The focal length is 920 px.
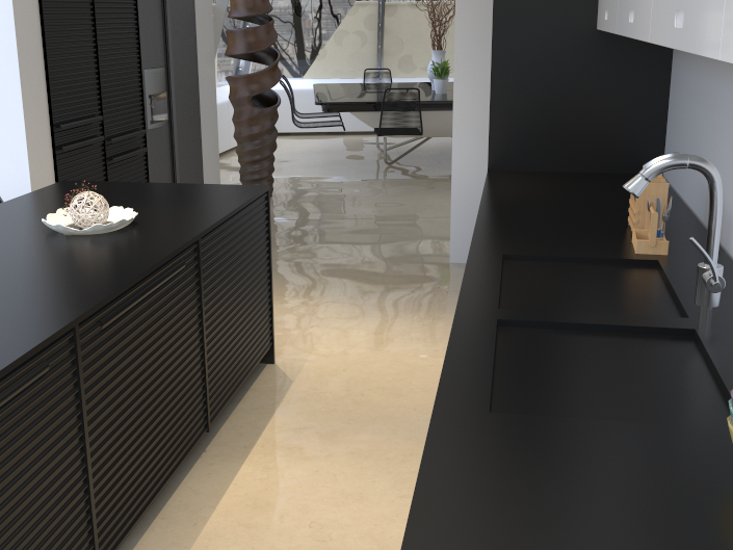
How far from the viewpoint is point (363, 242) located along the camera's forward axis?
6660 millimetres

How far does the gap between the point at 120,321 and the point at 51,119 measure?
276 centimetres

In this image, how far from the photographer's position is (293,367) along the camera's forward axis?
14.2ft

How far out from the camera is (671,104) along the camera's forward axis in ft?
13.9

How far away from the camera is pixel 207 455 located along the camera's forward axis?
136 inches

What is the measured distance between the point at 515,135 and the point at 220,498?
7.46 ft

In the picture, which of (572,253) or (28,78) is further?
(28,78)

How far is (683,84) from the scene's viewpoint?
3924 mm

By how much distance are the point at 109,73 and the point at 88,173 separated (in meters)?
0.67

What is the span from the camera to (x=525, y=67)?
171 inches

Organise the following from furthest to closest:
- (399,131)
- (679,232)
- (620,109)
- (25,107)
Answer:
(399,131), (25,107), (620,109), (679,232)

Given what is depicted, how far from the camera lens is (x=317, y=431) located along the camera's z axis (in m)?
3.67

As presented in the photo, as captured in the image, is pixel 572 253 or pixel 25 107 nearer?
pixel 572 253

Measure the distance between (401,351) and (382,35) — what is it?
8.45 metres

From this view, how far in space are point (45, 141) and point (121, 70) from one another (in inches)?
41.2

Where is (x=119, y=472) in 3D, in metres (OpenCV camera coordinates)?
(-0.72, 0.57, 2.66)

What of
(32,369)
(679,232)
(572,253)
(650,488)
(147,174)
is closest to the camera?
(650,488)

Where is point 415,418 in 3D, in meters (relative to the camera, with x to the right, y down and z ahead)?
(0.20, 0.59, 3.79)

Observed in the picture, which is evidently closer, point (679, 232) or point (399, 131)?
point (679, 232)

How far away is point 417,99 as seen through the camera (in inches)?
346

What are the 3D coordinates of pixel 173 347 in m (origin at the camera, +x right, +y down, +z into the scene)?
(-0.65, 0.24, 3.07)

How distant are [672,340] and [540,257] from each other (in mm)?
758

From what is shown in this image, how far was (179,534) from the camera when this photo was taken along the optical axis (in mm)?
2940
